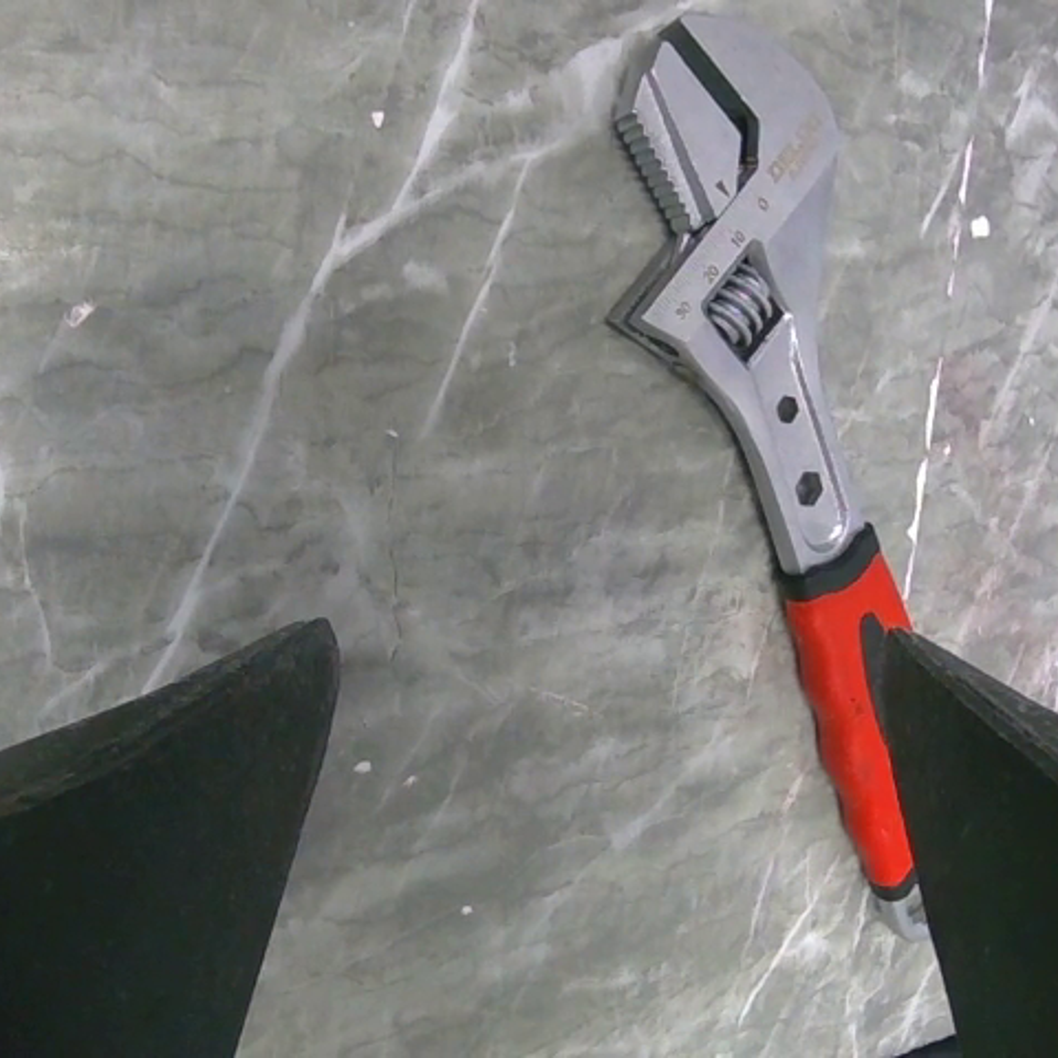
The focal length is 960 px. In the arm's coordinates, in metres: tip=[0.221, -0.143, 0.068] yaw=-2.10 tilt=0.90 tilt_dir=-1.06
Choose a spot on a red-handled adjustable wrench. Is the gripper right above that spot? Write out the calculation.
Red-handled adjustable wrench: at (726, 120)
Spot straight below the gripper: (460, 582)
Error right in the image ≈ 0.051 m
Error up in the image ≈ 0.096 m
Image right, in the arm's axes = (cos(yaw), sin(yaw)) = (cos(-2.10), sin(-2.10)) = (-0.505, -0.863)
Image up, in the arm's axes = (-sin(yaw), cos(yaw)) = (0.863, -0.505)
Move = error right * image right + error up * image up = 0.051 * (-0.505, -0.863) + 0.096 * (0.863, -0.505) = (0.057, -0.092) m
New position = tip + move = (0.221, -0.143) + (0.057, -0.092) = (0.278, -0.235) m
Distance to move = sqrt(0.057^2 + (-0.092)^2) = 0.108 m
Lined up (within 0.02 m)? 0.108 >= 0.02, so no
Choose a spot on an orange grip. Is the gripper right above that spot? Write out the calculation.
Orange grip: at (843, 594)
Spot straight below the gripper: (460, 582)
Error right in the image ≈ 0.093 m
Error up in the image ≈ -0.008 m
Image right, in the arm's axes = (cos(yaw), sin(yaw)) = (cos(-2.10), sin(-2.10)) = (-0.505, -0.863)
Image up, in the arm's axes = (-sin(yaw), cos(yaw)) = (0.863, -0.505)
Move = error right * image right + error up * image up = 0.093 * (-0.505, -0.863) + (-0.008) * (0.863, -0.505) = (-0.054, -0.076) m
New position = tip + move = (0.221, -0.143) + (-0.054, -0.076) = (0.167, -0.219) m
Distance to move = sqrt((-0.054)^2 + (-0.076)^2) = 0.093 m
Lined up (within 0.02 m)? 0.093 >= 0.02, so no
